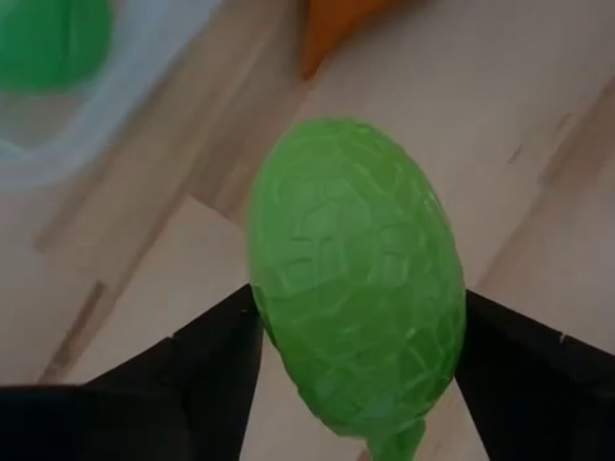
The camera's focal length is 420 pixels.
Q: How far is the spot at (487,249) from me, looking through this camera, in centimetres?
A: ~19.2 centimetres
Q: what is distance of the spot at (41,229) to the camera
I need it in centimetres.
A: ~16.5 centimetres
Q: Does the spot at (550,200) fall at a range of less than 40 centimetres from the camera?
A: yes
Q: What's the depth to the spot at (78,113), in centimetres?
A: ~16.0 centimetres
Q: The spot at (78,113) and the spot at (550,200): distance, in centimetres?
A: ~20.7 centimetres
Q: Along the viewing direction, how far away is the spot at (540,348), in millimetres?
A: ~68 millimetres
